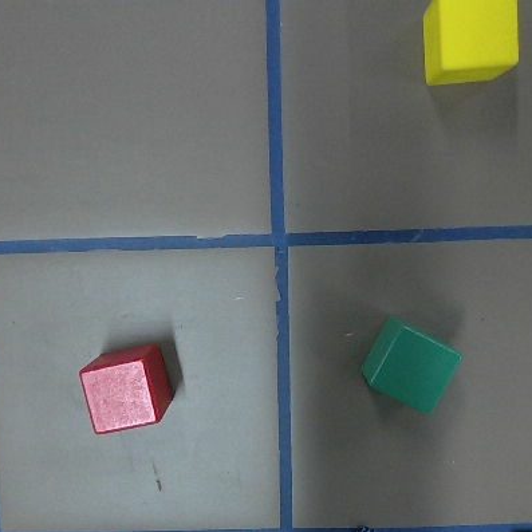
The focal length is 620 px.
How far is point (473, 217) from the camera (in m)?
0.461
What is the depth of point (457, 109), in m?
0.448
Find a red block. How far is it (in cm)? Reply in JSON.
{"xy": [125, 387], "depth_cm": 43.8}
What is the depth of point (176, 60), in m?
0.446
